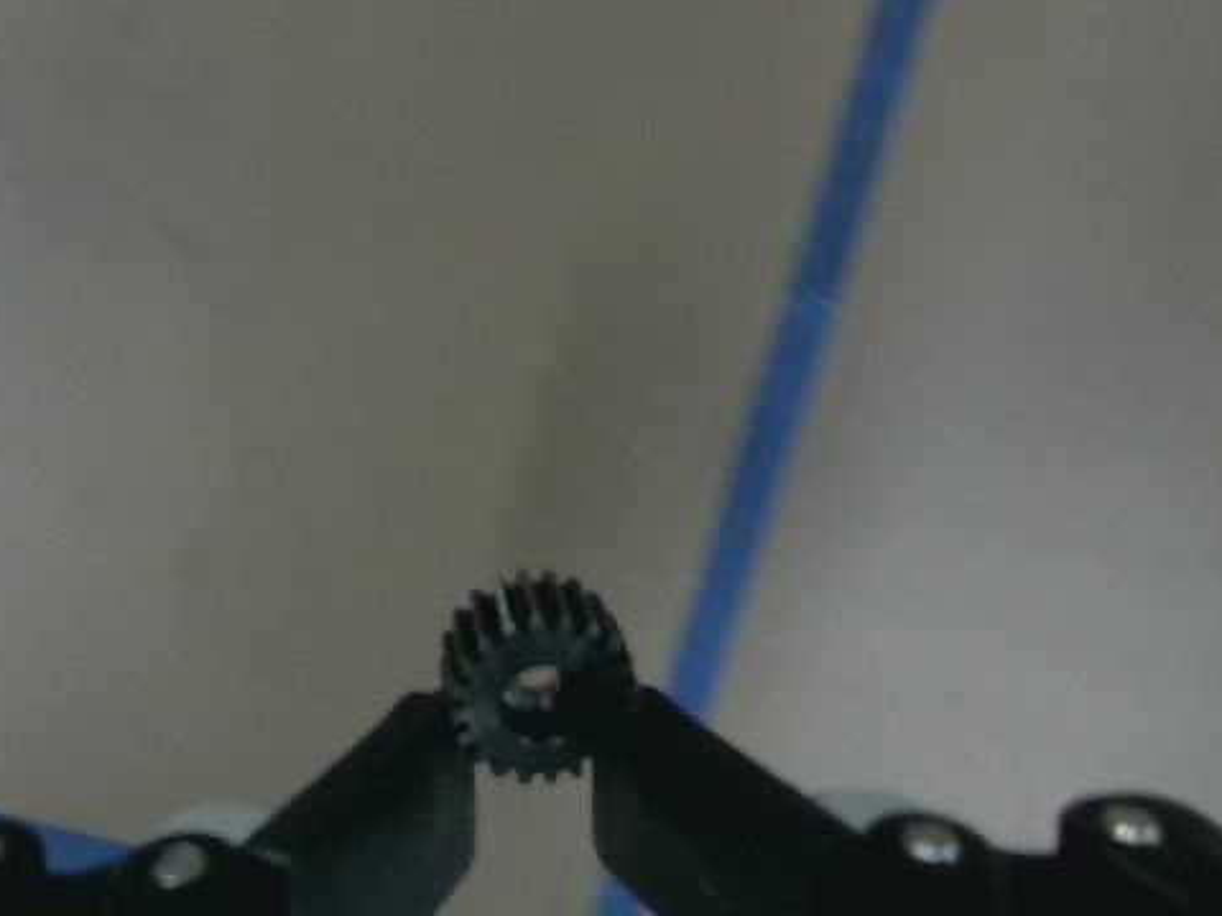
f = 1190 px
1. To grasp the small dark bearing gear, what opening width is needed, in inches?
0.8 inches
2. Estimate depth: the small dark bearing gear.
[A] 16.4 inches
[B] 9.1 inches
[C] 5.1 inches
[D] 29.3 inches
[C] 5.1 inches
